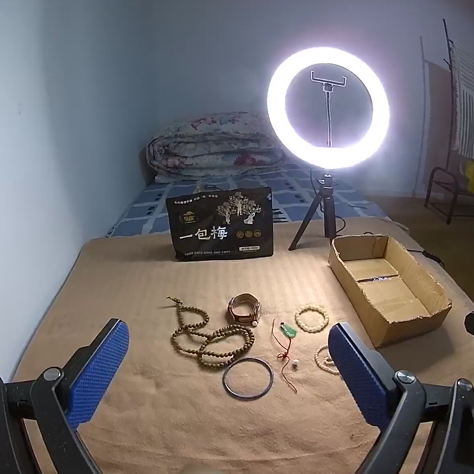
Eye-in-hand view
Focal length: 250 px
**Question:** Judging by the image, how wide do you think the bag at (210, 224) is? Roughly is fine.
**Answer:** 0.16 m.

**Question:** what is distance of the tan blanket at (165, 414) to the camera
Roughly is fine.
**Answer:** 0.28 m.

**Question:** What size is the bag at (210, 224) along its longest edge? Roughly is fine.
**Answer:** 0.23 m.

